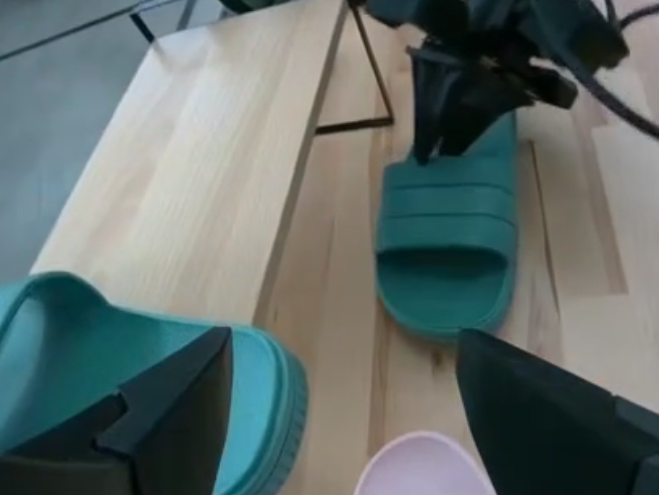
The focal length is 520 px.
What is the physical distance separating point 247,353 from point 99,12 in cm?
350.3

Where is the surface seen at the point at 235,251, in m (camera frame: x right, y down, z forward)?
(-0.056, 0.003, 0.306)

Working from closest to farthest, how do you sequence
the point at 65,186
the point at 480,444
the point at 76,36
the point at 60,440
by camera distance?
1. the point at 60,440
2. the point at 480,444
3. the point at 65,186
4. the point at 76,36

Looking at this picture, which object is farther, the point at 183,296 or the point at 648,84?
the point at 648,84

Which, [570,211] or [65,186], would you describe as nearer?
[570,211]

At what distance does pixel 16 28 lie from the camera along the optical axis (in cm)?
344.2

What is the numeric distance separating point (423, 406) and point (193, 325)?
7.56 inches

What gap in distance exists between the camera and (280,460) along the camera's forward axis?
19.8cm

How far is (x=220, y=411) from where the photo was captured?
9.2 centimetres

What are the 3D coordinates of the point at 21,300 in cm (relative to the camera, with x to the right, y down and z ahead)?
(-15.1, 2.6, 24.6)

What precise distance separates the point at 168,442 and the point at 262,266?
0.746 ft

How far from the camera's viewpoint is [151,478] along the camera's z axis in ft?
0.199

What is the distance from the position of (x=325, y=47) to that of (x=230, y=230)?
6.53 inches

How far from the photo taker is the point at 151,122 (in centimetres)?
41.8

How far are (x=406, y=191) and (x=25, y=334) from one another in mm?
281

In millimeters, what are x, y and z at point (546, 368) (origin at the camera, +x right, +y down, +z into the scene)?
(35, 20, 87)

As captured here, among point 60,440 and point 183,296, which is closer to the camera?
point 60,440

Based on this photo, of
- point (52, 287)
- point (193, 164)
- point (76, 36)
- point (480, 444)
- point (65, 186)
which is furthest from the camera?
point (76, 36)

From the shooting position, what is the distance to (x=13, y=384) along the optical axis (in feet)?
0.832

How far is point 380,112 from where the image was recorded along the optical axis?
54.6cm

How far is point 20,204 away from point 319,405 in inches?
92.56

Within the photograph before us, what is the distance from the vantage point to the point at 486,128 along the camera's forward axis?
1.307 ft

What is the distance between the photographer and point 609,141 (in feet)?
1.421
